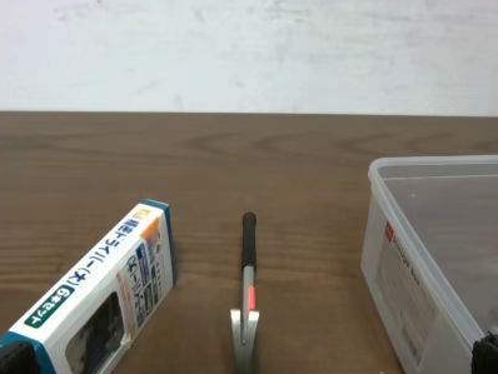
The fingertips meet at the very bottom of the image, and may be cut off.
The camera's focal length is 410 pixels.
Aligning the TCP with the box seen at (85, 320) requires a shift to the left.
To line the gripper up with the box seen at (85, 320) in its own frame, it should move 0.10 m left and 0.08 m down.
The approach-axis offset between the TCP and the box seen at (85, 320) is 0.10 m.
